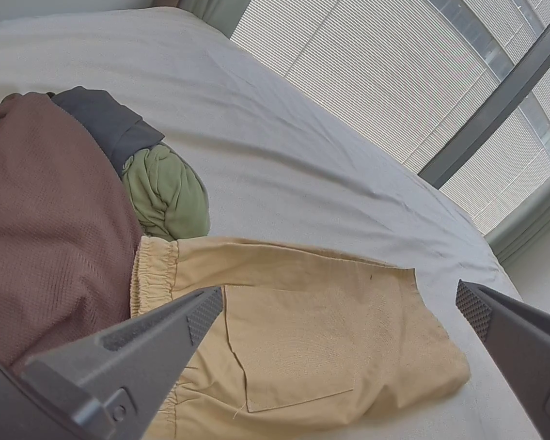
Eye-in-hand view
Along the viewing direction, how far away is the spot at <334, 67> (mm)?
approx. 1021 mm
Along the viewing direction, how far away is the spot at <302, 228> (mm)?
approx. 419 mm
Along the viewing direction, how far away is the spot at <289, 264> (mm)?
approx. 304 mm
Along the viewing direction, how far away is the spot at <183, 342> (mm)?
approx. 81 mm
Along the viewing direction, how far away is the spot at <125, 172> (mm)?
approx. 261 mm
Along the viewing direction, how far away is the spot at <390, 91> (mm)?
approx. 1055 mm
